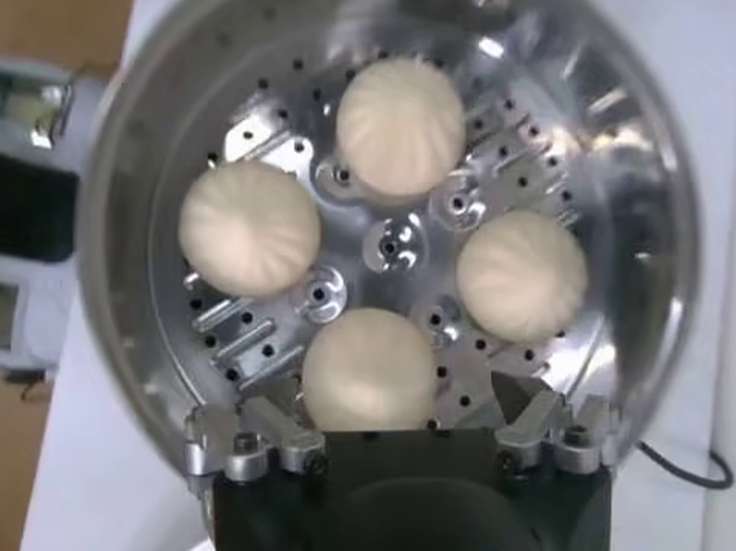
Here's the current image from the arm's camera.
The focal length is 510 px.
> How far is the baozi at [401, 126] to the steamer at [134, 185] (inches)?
It's about 5.6 inches.
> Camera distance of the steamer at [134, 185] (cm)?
I'd say 26.3 centimetres.
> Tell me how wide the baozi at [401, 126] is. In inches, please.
About 2.8 inches.
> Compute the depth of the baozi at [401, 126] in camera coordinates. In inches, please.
It's about 10.6 inches away.
